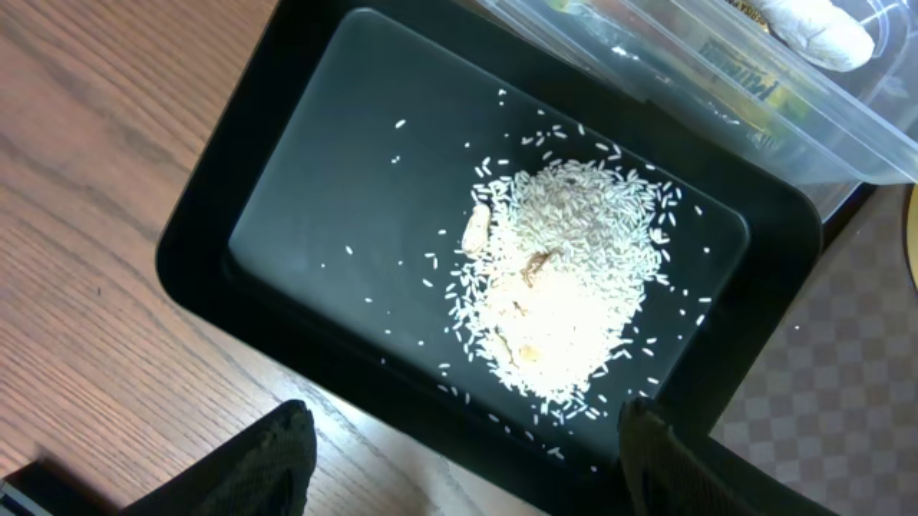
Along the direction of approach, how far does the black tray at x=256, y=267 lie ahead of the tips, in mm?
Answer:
160
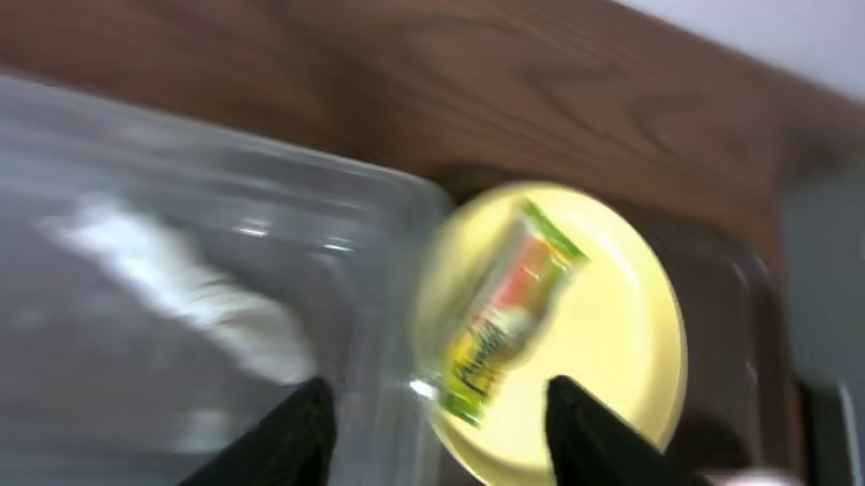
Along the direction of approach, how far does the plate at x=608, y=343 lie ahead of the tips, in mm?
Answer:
160
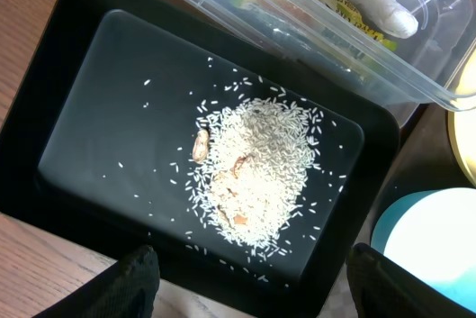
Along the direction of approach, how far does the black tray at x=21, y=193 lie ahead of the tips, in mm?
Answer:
123
